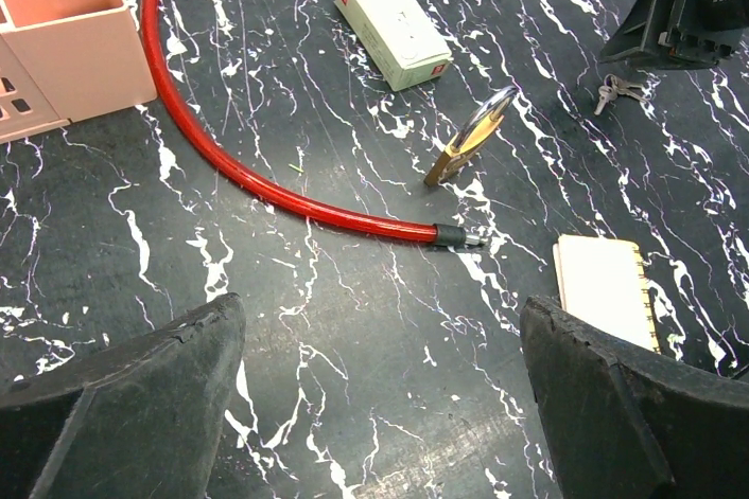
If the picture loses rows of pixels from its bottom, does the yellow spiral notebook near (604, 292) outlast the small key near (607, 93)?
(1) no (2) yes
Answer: 1
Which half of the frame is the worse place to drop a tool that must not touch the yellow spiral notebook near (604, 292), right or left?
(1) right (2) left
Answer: 1
